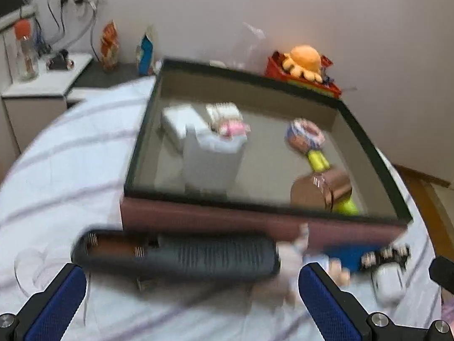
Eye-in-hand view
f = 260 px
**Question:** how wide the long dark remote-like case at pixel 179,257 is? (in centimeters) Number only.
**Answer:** 3

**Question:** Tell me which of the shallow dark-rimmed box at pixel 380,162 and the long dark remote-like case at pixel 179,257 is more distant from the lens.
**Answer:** shallow dark-rimmed box

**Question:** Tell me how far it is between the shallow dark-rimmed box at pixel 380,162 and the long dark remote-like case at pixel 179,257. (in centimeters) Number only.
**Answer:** 27

